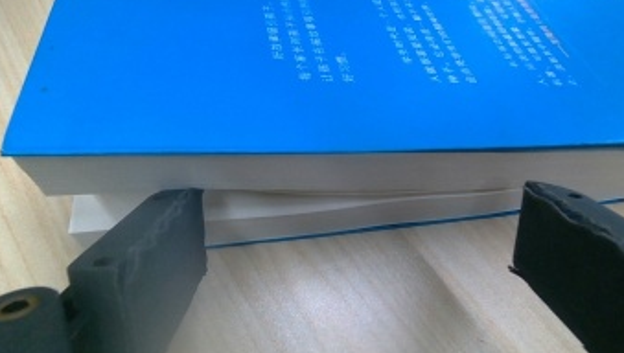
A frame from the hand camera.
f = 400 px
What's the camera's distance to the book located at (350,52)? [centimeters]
9.7
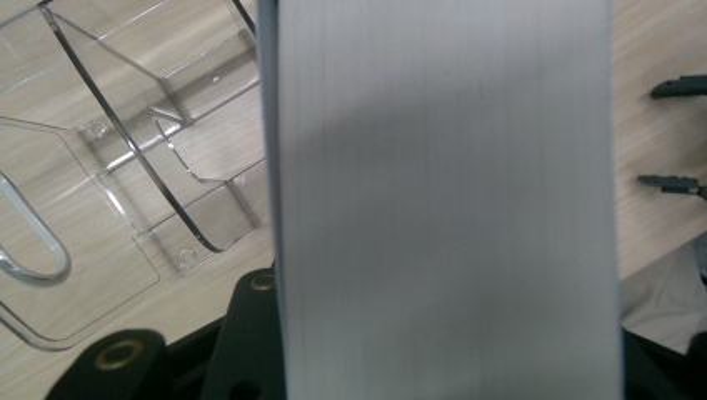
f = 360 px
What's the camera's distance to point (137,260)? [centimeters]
29.9
